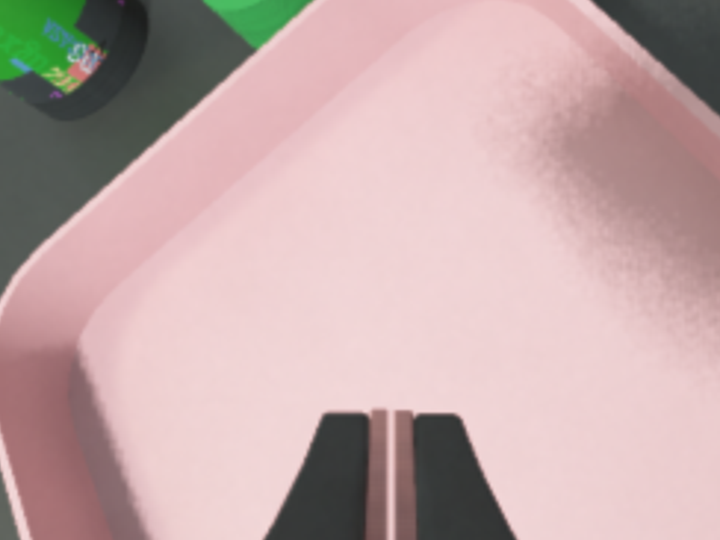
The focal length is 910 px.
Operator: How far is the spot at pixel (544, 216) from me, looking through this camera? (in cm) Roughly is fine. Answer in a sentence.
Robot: The estimated depth of the spot at pixel (544, 216) from the camera is 24 cm.
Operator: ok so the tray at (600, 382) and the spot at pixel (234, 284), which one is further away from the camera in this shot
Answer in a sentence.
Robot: Of the tray at (600, 382) and the spot at pixel (234, 284), the one with the larger depth is the spot at pixel (234, 284).
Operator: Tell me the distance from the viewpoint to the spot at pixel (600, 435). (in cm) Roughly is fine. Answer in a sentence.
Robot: Along the camera's viewing axis, the spot at pixel (600, 435) is 21 cm out.
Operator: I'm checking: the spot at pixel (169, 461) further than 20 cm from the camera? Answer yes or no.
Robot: yes
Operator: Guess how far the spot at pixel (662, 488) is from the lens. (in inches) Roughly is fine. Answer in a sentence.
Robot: The spot at pixel (662, 488) is at a depth of 8 in.
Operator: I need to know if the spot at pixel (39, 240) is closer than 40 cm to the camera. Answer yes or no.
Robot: yes
